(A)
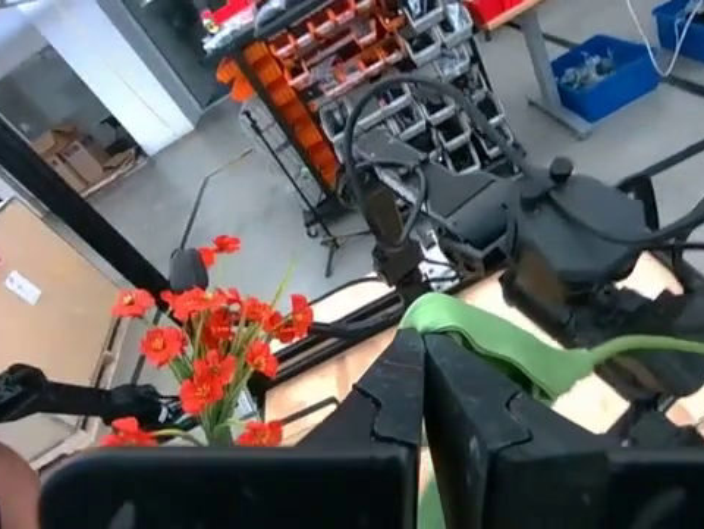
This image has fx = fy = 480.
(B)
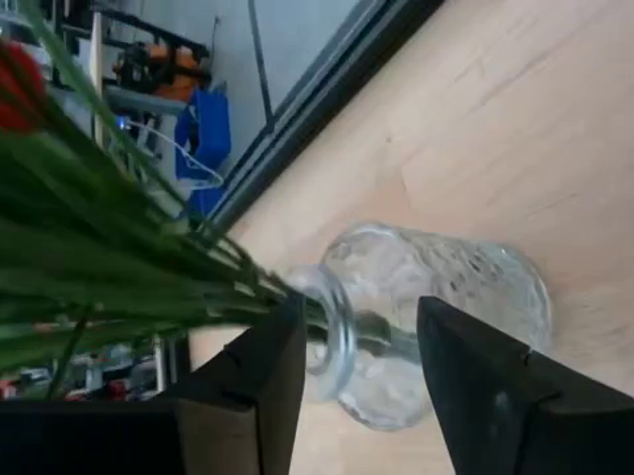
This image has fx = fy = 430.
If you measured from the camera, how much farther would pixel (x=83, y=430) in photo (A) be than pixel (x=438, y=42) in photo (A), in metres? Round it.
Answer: roughly 0.7 metres
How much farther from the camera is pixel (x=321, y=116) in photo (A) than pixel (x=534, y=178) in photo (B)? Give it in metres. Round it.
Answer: 2.2 metres
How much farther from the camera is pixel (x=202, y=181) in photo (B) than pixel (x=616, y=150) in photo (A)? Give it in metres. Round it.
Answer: 0.9 metres
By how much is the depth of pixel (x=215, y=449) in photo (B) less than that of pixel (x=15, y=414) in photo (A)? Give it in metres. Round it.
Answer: 0.6 metres
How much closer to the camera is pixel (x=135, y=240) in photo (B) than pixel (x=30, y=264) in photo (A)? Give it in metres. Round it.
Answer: 3.0 metres
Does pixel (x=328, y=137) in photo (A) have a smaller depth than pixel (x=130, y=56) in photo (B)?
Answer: yes
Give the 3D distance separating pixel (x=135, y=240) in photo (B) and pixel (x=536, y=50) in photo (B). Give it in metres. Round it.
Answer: roughly 0.2 metres
